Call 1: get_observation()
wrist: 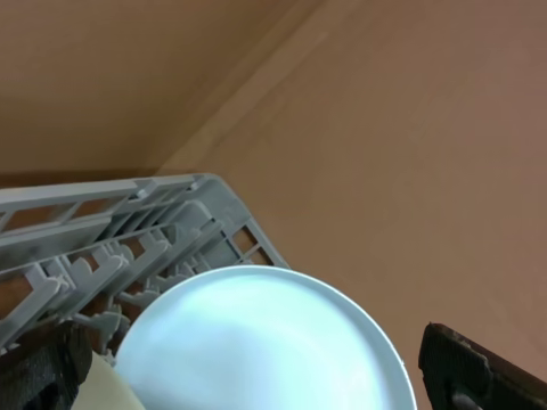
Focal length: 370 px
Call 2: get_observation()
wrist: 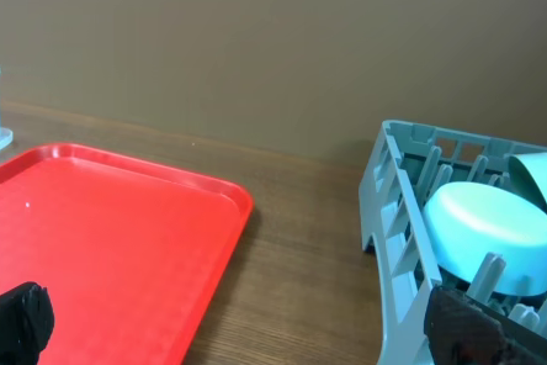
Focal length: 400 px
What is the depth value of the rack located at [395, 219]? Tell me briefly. 35.0 cm from the camera.
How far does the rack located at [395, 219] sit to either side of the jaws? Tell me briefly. Just about 13.8 cm to the right.
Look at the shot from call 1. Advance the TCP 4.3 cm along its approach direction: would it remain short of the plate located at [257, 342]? Yes
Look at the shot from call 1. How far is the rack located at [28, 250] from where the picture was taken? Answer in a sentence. The camera is 26.1 cm from the rack located at [28, 250].
